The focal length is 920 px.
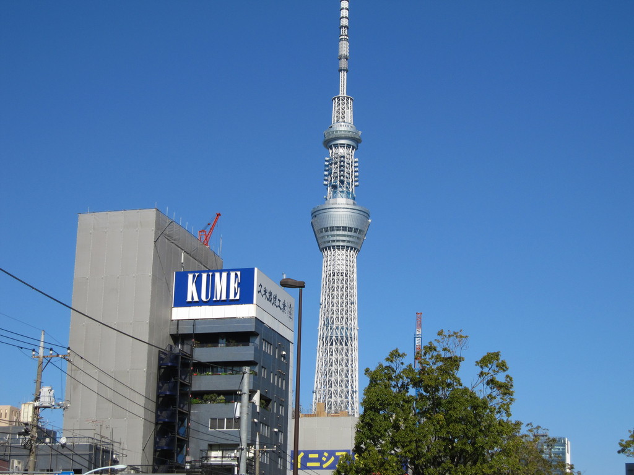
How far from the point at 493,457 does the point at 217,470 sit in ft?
102

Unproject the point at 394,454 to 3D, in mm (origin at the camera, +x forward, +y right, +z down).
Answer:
(52188, 4414, 12362)

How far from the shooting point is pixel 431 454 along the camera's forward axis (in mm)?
51000

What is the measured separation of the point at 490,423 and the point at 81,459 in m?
38.2

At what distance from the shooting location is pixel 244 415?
43312 millimetres

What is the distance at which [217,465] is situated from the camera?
260 feet

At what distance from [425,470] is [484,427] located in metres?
4.16

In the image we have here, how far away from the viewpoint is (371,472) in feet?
172

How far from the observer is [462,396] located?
5222 centimetres

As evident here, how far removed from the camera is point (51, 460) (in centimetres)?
7462

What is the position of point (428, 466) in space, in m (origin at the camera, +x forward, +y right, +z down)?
(51.66, 6.28, 12.90)

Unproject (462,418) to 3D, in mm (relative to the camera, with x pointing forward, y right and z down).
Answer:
(51969, 8212, 10244)

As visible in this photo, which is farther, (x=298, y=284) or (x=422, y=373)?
(x=422, y=373)

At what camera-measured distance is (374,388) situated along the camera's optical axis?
53719 millimetres

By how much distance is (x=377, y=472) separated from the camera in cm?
5209

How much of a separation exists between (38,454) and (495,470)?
132 feet

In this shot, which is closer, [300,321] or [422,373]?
[300,321]

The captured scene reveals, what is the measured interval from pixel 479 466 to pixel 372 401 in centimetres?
700

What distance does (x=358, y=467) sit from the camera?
52.7m

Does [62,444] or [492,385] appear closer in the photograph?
[492,385]

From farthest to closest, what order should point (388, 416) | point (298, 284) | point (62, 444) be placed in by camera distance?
1. point (62, 444)
2. point (388, 416)
3. point (298, 284)

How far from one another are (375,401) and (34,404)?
20015mm

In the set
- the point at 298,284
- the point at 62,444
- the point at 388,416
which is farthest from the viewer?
the point at 62,444
